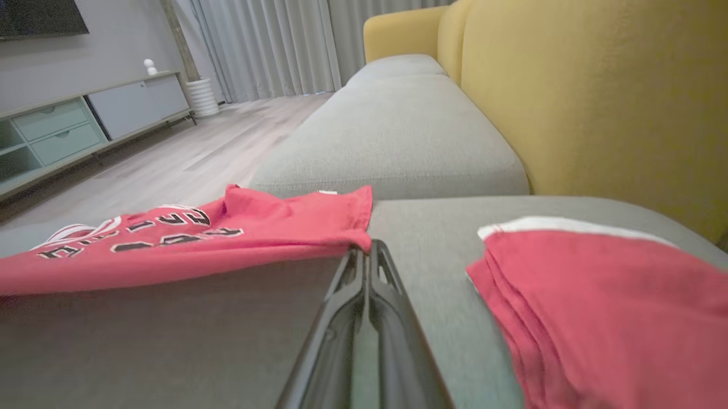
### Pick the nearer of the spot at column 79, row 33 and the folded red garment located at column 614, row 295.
the folded red garment located at column 614, row 295

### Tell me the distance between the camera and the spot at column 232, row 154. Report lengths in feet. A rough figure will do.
approximately 6 feet

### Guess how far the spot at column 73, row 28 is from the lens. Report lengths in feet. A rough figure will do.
approximately 6 feet

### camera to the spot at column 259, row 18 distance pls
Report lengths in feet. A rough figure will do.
approximately 10 feet

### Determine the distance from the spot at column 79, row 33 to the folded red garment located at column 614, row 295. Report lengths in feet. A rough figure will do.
approximately 10 feet

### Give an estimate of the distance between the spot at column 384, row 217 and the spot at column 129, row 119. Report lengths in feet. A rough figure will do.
approximately 9 feet

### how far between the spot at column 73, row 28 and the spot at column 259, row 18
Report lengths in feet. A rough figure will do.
approximately 6 feet

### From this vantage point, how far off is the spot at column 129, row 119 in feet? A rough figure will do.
approximately 7 feet

